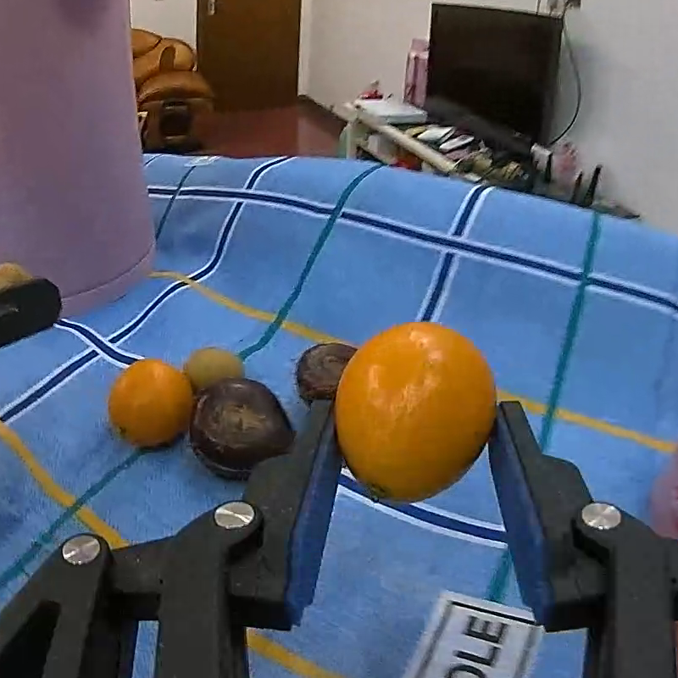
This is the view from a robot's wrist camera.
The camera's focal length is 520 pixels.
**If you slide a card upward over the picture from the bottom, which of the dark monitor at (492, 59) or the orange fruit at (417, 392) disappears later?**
the dark monitor

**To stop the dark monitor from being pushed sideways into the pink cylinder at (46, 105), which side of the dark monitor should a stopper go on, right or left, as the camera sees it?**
left

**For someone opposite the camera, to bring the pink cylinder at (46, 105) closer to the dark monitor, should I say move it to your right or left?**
left

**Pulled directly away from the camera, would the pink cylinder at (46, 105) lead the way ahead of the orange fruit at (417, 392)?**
yes

